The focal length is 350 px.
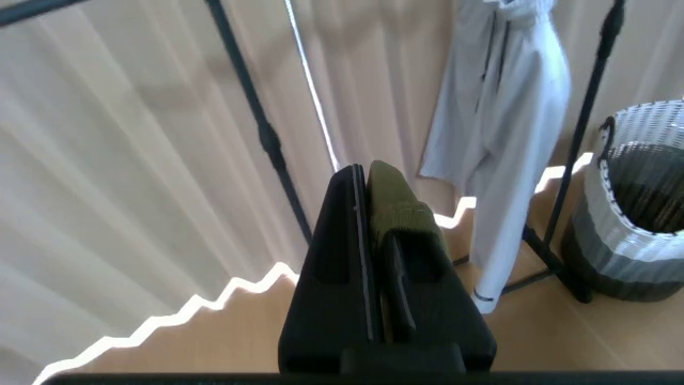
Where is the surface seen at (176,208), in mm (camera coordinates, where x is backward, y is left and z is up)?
(-993, 465, -44)

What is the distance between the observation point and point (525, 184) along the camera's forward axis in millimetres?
573

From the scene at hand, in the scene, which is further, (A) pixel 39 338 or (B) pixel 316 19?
(A) pixel 39 338

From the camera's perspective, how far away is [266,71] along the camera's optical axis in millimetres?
796

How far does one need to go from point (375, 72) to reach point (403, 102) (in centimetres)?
13.1

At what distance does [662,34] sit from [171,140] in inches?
56.78

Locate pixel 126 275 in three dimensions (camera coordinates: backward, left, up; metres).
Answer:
(-1.124, 0.691, -0.269)

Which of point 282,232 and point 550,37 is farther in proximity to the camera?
point 282,232

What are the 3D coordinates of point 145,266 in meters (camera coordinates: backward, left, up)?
(-1.120, 0.625, -0.240)

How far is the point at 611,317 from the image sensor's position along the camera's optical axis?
41.29 inches

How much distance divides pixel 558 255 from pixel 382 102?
0.83 metres

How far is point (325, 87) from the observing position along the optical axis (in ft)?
2.82

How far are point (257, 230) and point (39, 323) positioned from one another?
82.3cm

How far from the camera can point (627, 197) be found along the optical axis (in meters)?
1.16

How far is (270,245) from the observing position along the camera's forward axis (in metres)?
1.20

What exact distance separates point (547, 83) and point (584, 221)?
75.7 cm

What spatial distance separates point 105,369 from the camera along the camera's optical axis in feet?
4.25

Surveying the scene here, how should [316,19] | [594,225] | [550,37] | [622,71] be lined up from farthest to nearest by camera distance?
[622,71]
[594,225]
[316,19]
[550,37]

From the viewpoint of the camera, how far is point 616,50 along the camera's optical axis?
3.464ft

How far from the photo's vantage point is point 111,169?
86.4cm

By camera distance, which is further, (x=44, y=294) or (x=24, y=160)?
(x=44, y=294)

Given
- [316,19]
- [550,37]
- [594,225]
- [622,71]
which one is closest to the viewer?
[550,37]

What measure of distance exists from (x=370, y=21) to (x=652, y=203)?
1116mm
